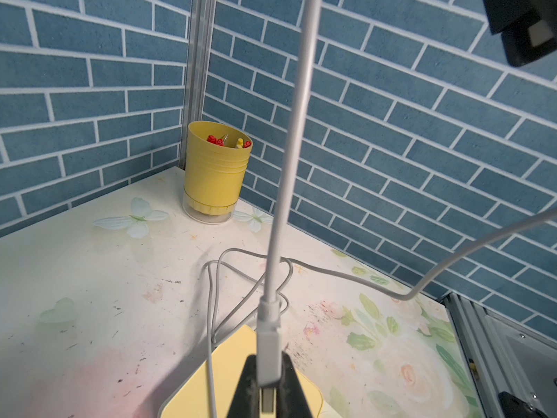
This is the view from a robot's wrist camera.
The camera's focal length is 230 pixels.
Range to point <173, 184>?
Answer:
20.7 in
I'd like to know which is nearer the camera: point <464, 161> or point <238, 111>.
Answer:
point <464, 161>
At what distance from the camera does point <254, 151> appear?
Answer:
22.4 in
Judge whether point <44, 346> lies more than 20 in away from the camera. Yes or no?
Answer:
no
Point <480, 379> is how far from the camera?
Answer:
15.4 in
Tell me how far into the scene point <150, 230> sits, measured from the camera.
Answer:
15.5 in
